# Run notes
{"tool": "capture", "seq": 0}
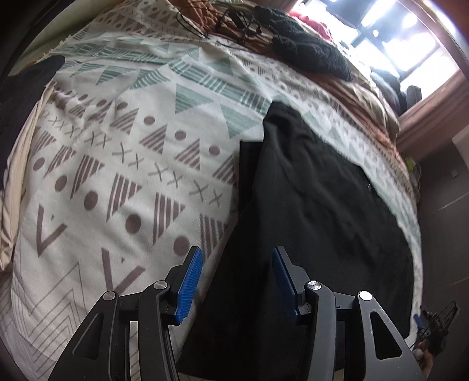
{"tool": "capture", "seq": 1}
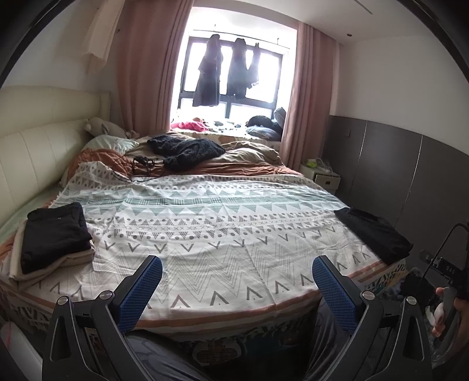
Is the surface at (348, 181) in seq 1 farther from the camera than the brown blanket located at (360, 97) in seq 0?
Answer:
yep
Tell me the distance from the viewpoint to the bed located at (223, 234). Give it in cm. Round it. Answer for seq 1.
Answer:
57 centimeters
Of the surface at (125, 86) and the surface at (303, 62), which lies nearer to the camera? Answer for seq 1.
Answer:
the surface at (125, 86)
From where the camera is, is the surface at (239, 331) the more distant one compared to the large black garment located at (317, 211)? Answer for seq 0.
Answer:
nope
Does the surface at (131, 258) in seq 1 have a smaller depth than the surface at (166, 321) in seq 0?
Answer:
nope
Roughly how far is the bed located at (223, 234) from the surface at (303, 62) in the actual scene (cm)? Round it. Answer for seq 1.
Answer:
212 centimeters
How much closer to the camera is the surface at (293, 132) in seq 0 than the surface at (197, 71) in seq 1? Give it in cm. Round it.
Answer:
149 centimeters
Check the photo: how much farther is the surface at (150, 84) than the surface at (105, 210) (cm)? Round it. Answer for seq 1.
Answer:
77 centimeters
